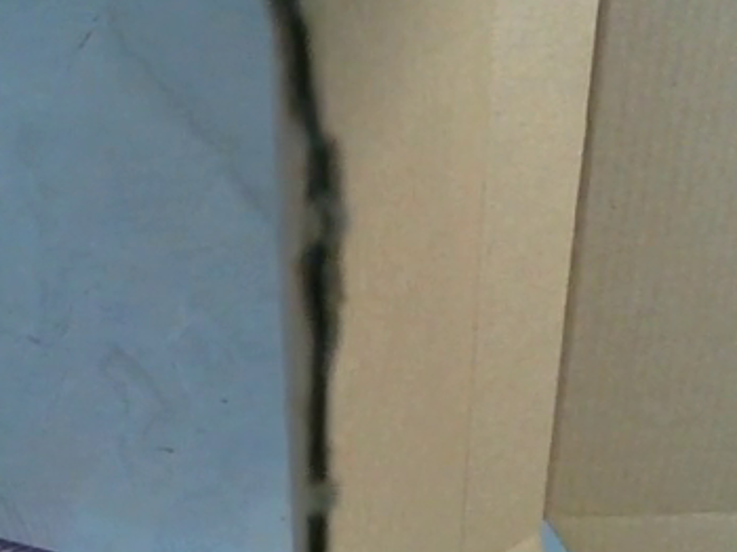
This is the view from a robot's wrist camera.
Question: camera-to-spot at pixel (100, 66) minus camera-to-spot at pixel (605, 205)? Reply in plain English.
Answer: Along the optical axis, the spot at pixel (100, 66) is offset behind the spot at pixel (605, 205) by 9 centimeters.

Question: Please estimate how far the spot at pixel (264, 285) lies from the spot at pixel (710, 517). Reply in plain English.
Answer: The 3D distance between the spot at pixel (264, 285) and the spot at pixel (710, 517) comes to 21 centimeters.

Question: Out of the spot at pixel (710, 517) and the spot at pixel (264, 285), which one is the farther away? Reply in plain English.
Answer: Looking at the spot at pixel (710, 517) and the spot at pixel (264, 285), the one further back is the spot at pixel (264, 285).

